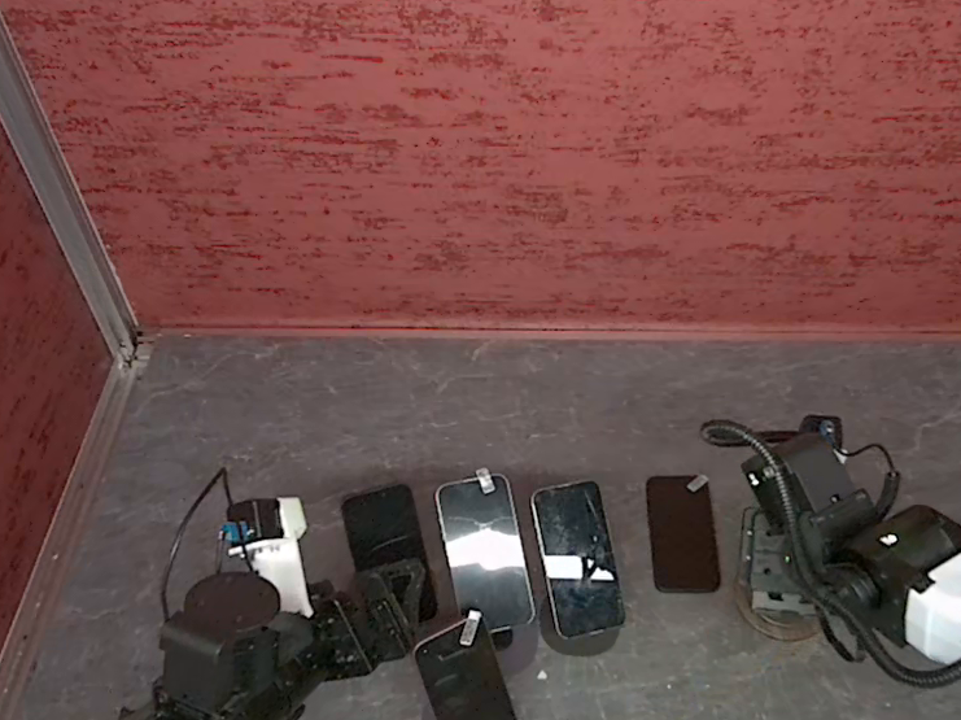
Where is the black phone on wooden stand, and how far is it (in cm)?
(383, 532), 91.6 cm
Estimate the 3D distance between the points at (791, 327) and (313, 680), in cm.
84.8
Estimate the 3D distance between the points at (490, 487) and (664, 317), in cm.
45.4
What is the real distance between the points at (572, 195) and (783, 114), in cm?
24.7
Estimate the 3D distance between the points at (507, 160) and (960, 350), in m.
0.65
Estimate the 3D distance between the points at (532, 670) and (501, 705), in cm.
9.2
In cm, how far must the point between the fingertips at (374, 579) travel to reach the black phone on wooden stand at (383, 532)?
14.3
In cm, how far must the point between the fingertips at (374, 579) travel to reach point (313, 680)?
12.9
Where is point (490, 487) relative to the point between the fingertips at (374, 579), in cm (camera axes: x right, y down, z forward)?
9.1, -6.8, 13.0
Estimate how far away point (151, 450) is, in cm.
112.6
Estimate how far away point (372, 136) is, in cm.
103.1
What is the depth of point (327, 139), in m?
1.04
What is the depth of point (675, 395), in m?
1.18
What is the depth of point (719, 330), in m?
1.27
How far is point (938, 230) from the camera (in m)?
1.14
